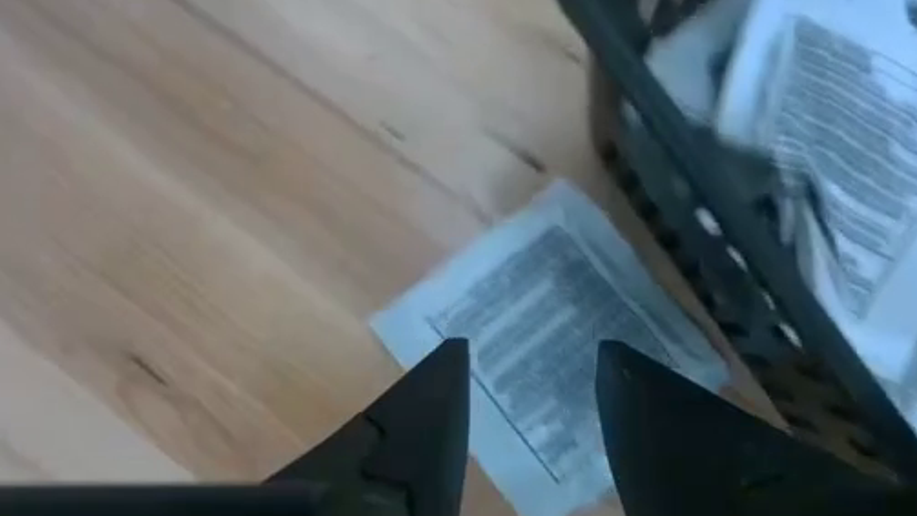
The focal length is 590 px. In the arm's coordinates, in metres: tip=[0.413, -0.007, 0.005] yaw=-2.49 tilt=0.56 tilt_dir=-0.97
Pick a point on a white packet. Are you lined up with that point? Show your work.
White packet: at (908, 124)
Where the gripper would land: (531, 366)
Offset right in the image ≈ 0.045 m
Offset up in the image ≈ 0.031 m
Image right, in the arm's axes = (cos(yaw), sin(yaw)) = (cos(-2.49), sin(-2.49)) = (-0.795, -0.606)
Image up, in the arm's axes = (-sin(yaw), cos(yaw)) = (0.606, -0.795)
Move = offset right × image right + offset up × image up = 0.045 × (-0.795, -0.606) + 0.031 × (0.606, -0.795) = (-0.017, -0.052) m
Target = tip + move = (0.413, -0.007) + (-0.017, -0.052) = (0.396, -0.059) m
Length of the move = √((-0.017)² + (-0.052)²) = 0.055 m
Lined up (within 0.02 m)? 0.055 ≥ 0.02, so no
